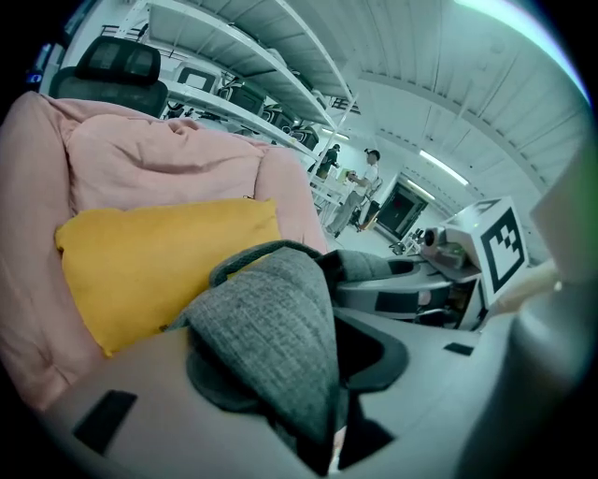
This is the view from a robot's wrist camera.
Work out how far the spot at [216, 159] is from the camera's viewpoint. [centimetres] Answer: 22.0 centimetres.
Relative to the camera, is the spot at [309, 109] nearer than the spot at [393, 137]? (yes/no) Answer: Yes.
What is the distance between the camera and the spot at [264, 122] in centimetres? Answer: 86.3 centimetres.
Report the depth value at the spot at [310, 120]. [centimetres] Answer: 149.4 centimetres.
